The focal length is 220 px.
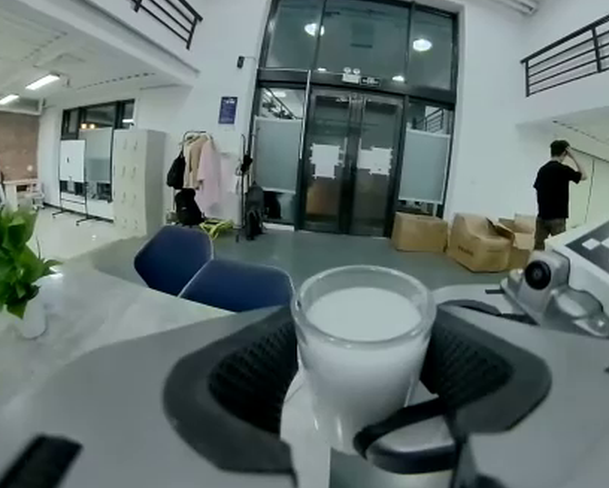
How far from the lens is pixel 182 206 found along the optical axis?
3.219 metres

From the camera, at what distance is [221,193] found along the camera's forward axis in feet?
11.418

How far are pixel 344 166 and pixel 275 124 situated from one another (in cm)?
136.0

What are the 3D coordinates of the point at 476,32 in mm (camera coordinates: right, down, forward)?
(2814, -3627, 2023)

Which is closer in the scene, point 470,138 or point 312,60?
point 470,138

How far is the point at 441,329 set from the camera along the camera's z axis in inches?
3.55

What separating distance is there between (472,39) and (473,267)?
3.908m

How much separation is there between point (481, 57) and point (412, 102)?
1.562 meters

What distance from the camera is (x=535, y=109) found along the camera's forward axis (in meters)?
1.988

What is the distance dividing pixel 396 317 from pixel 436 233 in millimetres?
3578

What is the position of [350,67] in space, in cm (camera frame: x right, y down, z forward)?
(63.5, -293.9, 299.5)

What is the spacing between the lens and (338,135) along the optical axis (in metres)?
3.383

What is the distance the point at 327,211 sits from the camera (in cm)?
380.7

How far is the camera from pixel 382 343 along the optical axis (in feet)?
0.275

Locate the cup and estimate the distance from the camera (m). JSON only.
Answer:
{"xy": [361, 345], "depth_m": 0.086}

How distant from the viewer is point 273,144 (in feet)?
11.668

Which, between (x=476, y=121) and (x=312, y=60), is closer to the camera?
(x=476, y=121)
